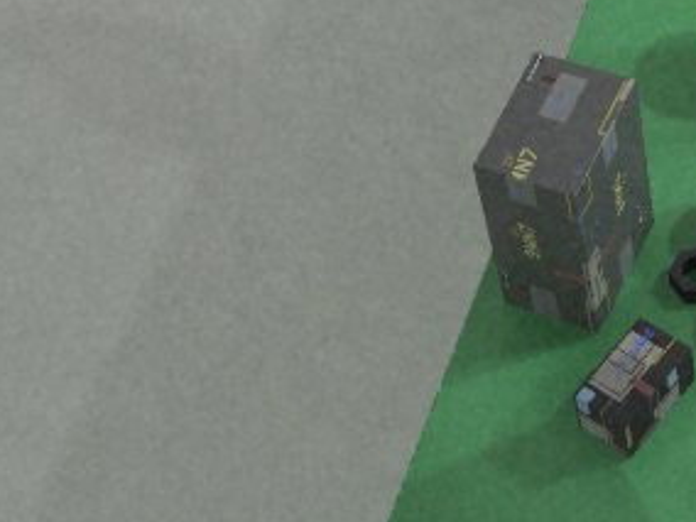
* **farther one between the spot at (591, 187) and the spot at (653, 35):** the spot at (653, 35)
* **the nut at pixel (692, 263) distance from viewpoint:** 1.45 m
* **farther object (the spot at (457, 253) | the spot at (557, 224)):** the spot at (457, 253)
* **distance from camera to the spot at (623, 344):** 1.38 m
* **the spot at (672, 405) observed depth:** 1.40 m
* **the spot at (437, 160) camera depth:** 2.37 m
